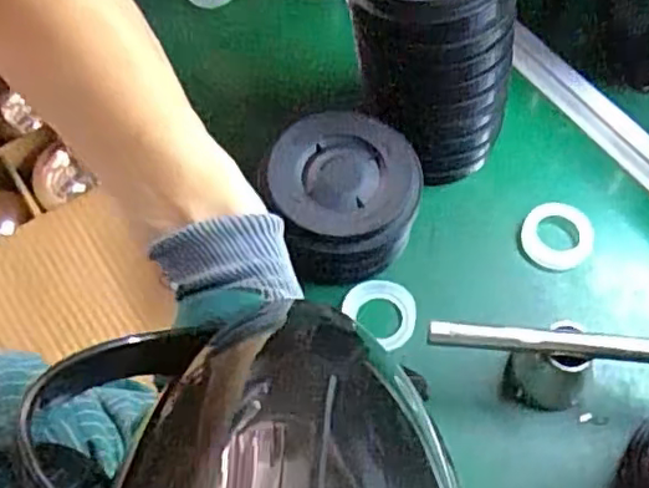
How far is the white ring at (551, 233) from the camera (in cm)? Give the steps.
Endpoints: (518, 237), (595, 237)
Actual size ≈ 6.5 cm
Size in pixels = 595 − 518 = 77 px
Focal length ≈ 720 px
Distance from the camera = focal length × actual size / size in pixels = 720 × 6.5 / 77 = 60.8 cm
